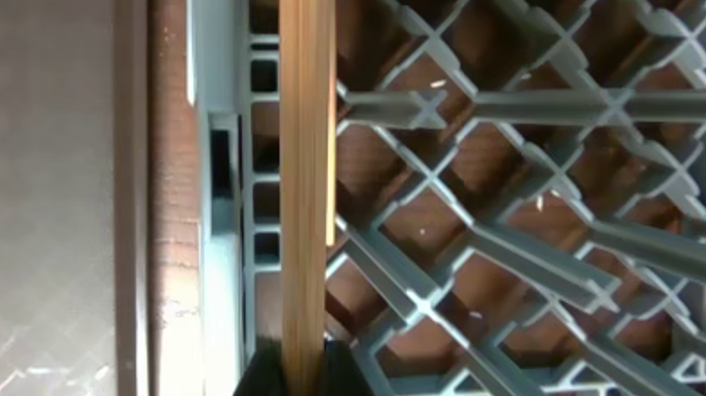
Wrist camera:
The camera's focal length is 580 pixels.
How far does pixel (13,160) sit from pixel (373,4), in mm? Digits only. 157
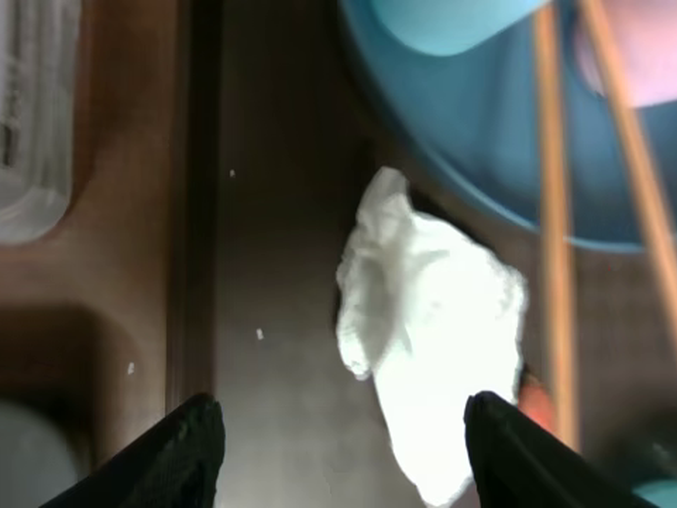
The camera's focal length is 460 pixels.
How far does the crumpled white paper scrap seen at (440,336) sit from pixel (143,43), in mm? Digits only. 148
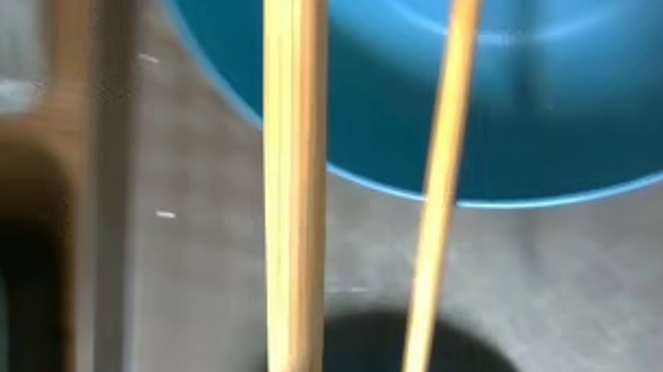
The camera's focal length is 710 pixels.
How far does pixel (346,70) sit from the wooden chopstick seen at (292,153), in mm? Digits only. 147
